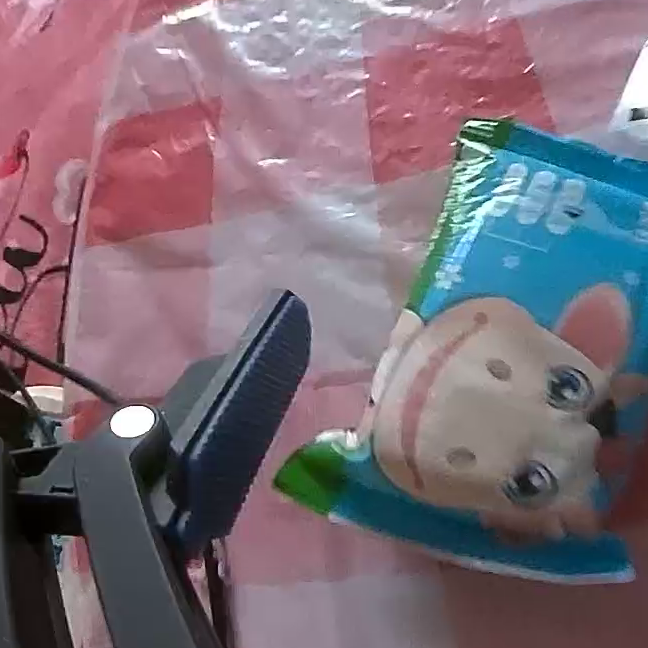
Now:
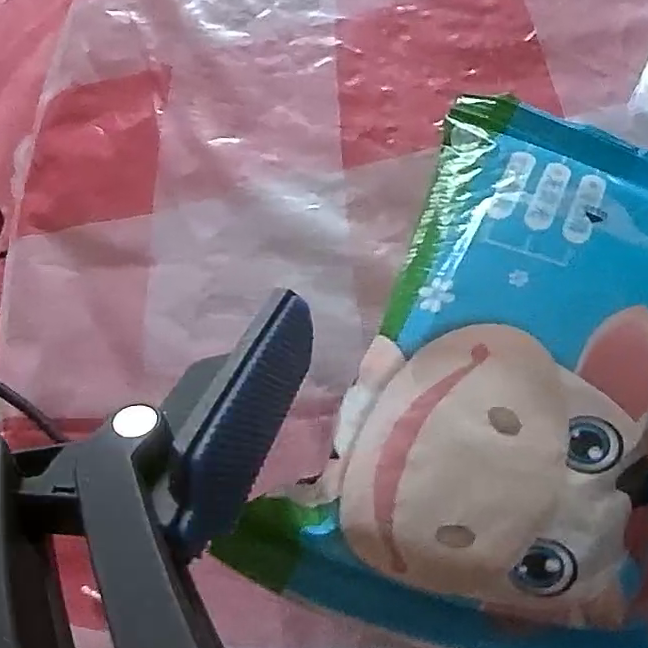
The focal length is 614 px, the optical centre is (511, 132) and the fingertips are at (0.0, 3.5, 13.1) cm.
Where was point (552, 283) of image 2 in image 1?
[537, 265]
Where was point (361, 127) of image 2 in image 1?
[388, 148]
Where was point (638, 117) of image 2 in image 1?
[616, 134]
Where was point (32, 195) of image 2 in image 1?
[97, 211]
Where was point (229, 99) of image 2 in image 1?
[273, 126]
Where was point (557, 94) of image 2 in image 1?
[551, 116]
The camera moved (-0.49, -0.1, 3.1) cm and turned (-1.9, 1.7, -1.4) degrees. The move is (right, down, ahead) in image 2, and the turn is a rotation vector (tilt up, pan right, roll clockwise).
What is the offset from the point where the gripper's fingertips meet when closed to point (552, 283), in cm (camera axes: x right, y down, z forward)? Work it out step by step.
Same point in image 1: (537, 265)
Lens distortion: small
Without the rotation = (537, 265) rotated by (1.9, -1.7, 1.4) degrees = (516, 244)
Shift in y = 244 - 283 = -39 px
Pixels from centre = 244 - 132 = 112 px
Depth = (focal length × move down - pixels from centre × move ahead) / shift = (614 × (-0.1) - 112 × 3.1) / (-39) = (-61.4 - 347.2) / (-39) = -408.6 / (-39) = 10.5 cm
Right of the camera = (x - centre x) × depth / focal length = (552 - 511) × 10.5 / 614 = 0.7 cm
Down from the camera = (y - centre y) × depth / focal length = (283 - 132) × 10.5 / 614 = 2.6 cm
Offset = (right, down, depth) - fingertips = (0.7, 2.6, 10.5) - (0.0, 3.5, 13.1) = (0.7, -0.9, -2.6) cm
If I closed now, would that point be between the fingertips? maybe
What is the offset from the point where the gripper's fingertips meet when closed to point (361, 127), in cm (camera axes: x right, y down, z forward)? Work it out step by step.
Same point in image 1: (388, 148)
Lens distortion: small
Without the rotation = (388, 148) rotated by (1.9, -1.7, 1.4) degrees = (369, 124)
Shift in x = 369 - 361 = 8 px, too small to triangulate
Depth ≈ 15.4 cm
Right of the camera = (x - centre x) × depth / focal length = (361 - 511) × 15.4 / 614 = -3.8 cm
Down from the camera = (y - centre y) × depth / focal length = (127 - 132) × 15.4 / 614 = -0.1 cm
Offset = (right, down, depth) - fingertips = (-3.8, -0.1, 15.4) - (0.0, 3.5, 13.1) = (-3.8, -3.6, 2.3) cm
If I closed now, would that point be between the fingertips? no
